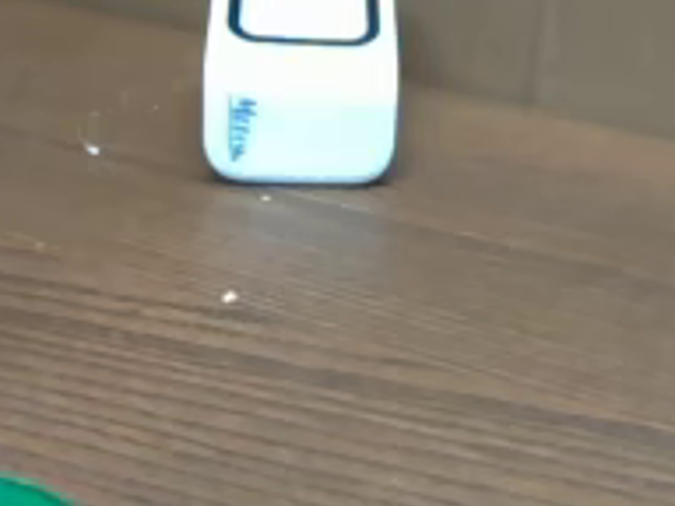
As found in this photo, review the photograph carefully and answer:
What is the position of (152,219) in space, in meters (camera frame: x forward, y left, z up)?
(0.518, 0.079, 0.016)

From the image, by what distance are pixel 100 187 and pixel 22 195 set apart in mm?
33

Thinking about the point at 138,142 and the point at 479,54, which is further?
the point at 479,54

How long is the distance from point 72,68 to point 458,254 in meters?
0.27

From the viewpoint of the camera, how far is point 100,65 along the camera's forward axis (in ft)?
2.18

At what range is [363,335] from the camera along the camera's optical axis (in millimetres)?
449

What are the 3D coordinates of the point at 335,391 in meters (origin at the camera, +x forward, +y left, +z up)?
(0.419, -0.001, -0.049)

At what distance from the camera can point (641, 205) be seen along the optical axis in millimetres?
547

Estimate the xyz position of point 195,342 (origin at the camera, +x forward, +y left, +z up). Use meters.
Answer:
(0.442, 0.051, -0.032)

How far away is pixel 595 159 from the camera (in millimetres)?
588

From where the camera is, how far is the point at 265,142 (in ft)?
1.76

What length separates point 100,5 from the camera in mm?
751

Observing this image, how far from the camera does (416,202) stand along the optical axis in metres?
0.54

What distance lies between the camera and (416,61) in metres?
0.66

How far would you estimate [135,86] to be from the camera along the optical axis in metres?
0.64

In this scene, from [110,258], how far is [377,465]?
164 mm

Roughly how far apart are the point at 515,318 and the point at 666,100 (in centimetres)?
20.9

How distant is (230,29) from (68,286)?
14.5 centimetres

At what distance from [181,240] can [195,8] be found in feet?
0.85
